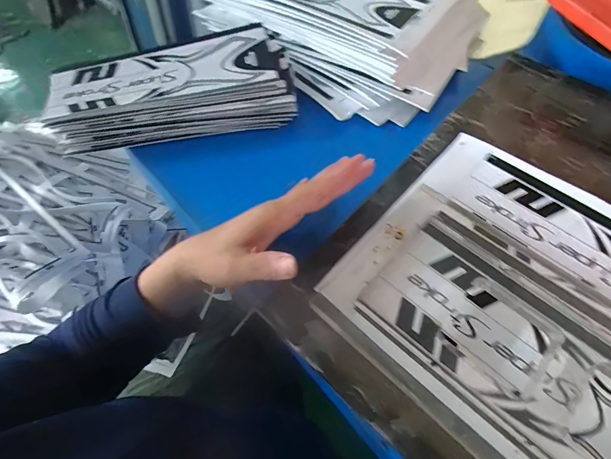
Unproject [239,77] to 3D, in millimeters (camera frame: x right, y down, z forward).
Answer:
(-79, -183, 409)

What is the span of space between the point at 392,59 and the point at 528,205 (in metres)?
0.22

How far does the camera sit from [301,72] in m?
0.44

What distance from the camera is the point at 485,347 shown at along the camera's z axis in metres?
0.26

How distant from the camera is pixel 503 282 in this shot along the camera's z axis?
0.876ft

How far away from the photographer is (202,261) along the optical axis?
27.0 centimetres

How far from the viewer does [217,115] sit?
1.288ft

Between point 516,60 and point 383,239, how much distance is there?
320 mm

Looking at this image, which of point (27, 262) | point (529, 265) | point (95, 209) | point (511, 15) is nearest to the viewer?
point (529, 265)

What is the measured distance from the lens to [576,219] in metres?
0.31

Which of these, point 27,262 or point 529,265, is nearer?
point 529,265

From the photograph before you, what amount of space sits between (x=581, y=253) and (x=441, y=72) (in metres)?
0.26

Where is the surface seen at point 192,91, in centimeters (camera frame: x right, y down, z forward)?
(-13.6, -16.6, 40.8)

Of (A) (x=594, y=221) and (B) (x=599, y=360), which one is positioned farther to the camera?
(A) (x=594, y=221)

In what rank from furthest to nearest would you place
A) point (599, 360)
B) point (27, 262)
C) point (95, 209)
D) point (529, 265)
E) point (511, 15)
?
point (511, 15)
point (95, 209)
point (27, 262)
point (529, 265)
point (599, 360)

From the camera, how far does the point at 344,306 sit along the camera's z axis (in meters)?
0.26

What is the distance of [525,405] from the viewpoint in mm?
229

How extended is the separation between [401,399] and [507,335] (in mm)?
97

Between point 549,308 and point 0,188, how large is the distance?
2.655 ft

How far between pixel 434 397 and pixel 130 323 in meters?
0.29

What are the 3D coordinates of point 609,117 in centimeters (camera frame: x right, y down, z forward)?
(33.3, -12.2, 37.3)

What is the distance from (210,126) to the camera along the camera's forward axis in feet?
1.32

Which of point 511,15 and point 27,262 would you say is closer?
point 27,262
